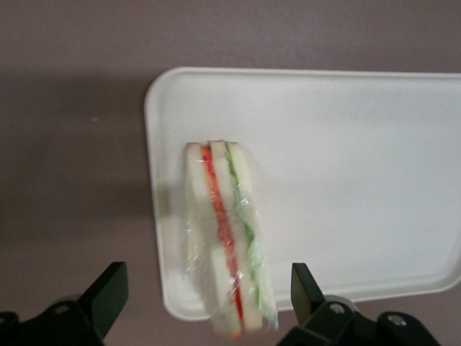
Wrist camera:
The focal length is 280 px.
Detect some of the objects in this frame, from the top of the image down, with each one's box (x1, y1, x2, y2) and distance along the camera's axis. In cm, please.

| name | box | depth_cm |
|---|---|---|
| white tray | [145, 68, 461, 320] | 29.3 |
| wrapped sandwich | [186, 141, 277, 338] | 21.1 |

